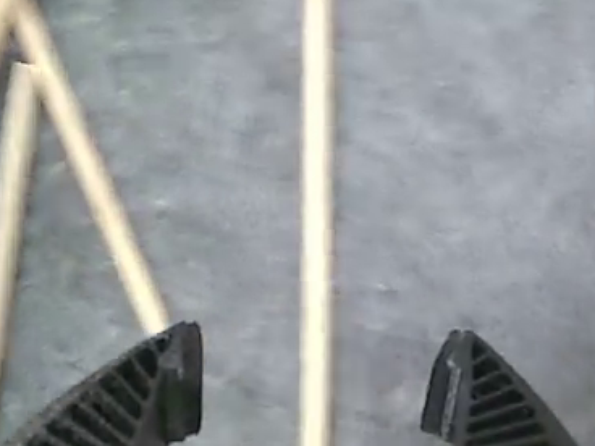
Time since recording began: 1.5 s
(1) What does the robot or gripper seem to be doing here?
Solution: It seems to be getting ready to pick up a thin stick.
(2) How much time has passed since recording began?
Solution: 1.5 seconds
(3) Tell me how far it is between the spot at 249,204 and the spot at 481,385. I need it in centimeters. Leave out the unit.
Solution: 10.8
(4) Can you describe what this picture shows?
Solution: Several thin, pale sticks lie on a mottled grey surface, with the two black ribbed fingers of a gripper at the bottom of the view.
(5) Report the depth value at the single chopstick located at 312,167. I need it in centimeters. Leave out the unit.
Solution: 21.2
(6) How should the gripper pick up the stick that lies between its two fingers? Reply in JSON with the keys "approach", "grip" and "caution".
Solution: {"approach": "come down with one finger on each side of the stick", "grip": "close gently across its narrow width", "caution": "avoid squeezing hard, as a thin stick could snap or roll"}
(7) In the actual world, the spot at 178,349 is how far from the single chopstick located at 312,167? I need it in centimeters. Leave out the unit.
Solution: 10.3
